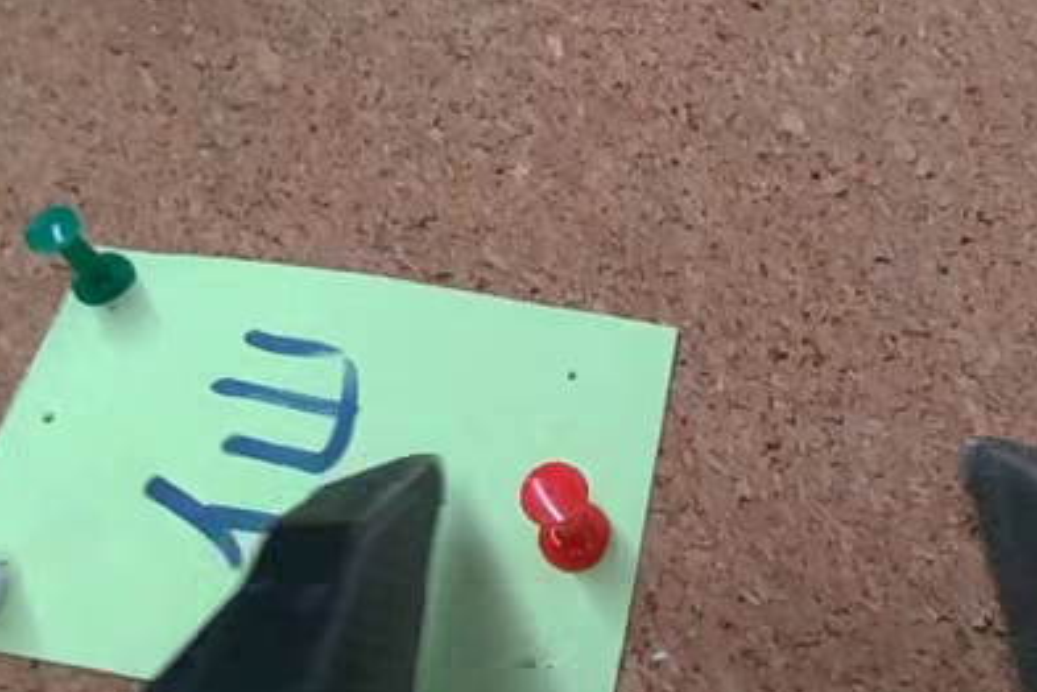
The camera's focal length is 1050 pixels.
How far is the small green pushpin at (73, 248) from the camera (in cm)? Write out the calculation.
Actual span ≈ 1.3 cm
Opposite edges: (38, 214), (119, 294)
Apparent span = sqrt((119 - 38)^2 + (294 - 214)^2) = 114 px
Depth = focal length * actual span / apparent span = 1050 * 1.3 / 114 = 12.0 cm
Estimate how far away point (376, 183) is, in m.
0.14
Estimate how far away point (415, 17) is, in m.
0.15
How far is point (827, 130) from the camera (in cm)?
13.8
